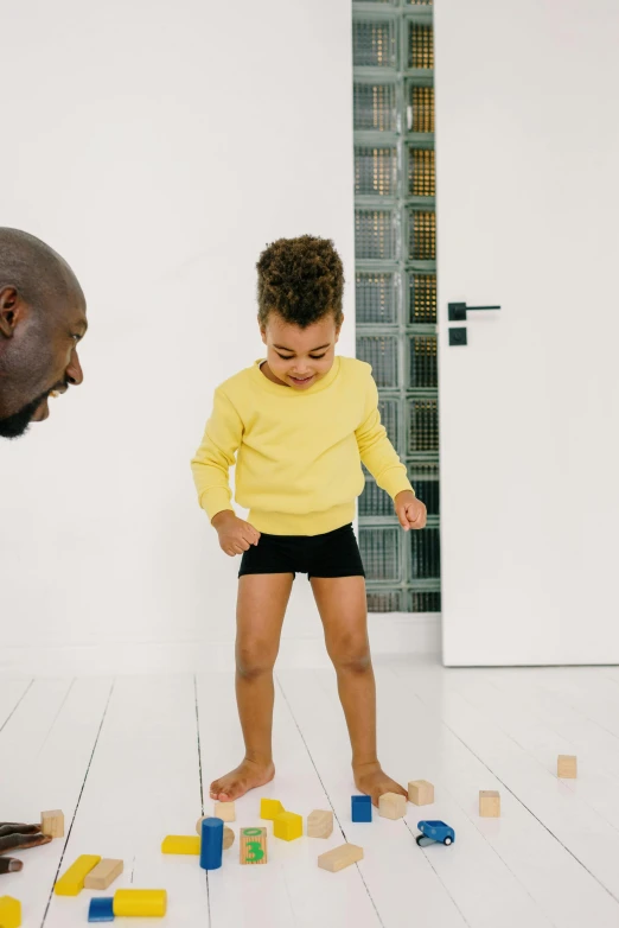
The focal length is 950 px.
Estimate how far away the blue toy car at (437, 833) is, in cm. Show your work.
Edge pixels: (416, 838), (455, 838)
True size ~ 6.1 cm
Size in the image = 455 - 416 = 39 px
Depth = focal length * true size / size in the image = 950 * 6.1 / 39 = 148.6 cm
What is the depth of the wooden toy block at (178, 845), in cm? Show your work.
Edge pixels: (161, 845), (200, 845)
True size ~ 6.0 cm
Size in the image = 200 - 161 = 39 px
Depth = focal length * true size / size in the image = 950 * 6.0 / 39 = 146.2 cm
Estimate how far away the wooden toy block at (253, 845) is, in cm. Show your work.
Edge pixels: (253, 827), (253, 864)
True size ~ 5.6 cm
Size in the image = 864 - 827 = 37 px
Depth = focal length * true size / size in the image = 950 * 5.6 / 37 = 143.8 cm
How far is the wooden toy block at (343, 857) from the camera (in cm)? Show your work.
Edge pixels: (319, 868), (361, 847)
True size ~ 6.9 cm
Size in the image = sqrt((361 - 319)**2 + (868 - 847)**2) = 47 px
Depth = focal length * true size / size in the image = 950 * 6.9 / 47 = 139.5 cm
